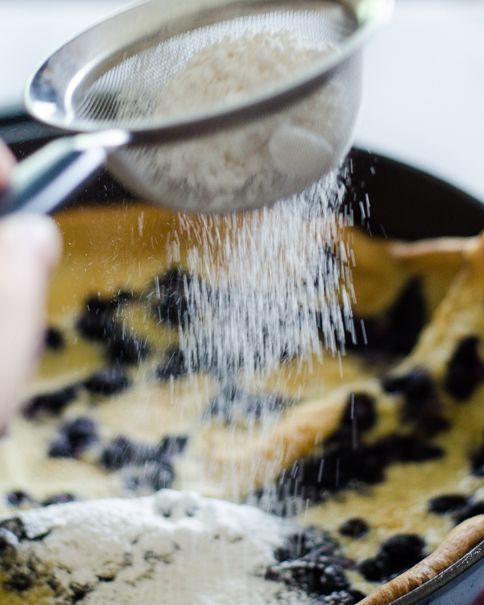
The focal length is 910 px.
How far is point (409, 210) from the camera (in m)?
0.308
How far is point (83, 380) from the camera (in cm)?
28.5
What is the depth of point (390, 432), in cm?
25.0
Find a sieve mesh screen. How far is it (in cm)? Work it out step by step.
Position in the image: (172, 54)
Endpoints: (72, 105), (341, 8)
Size in pixels = √((341 - 72)² + (105 - 8)²) = 286 px
True size ≈ 7.0 cm
Distance from the camera = focal length × true size / size in pixels = 910 × 7.0 / 286 = 22.3 cm
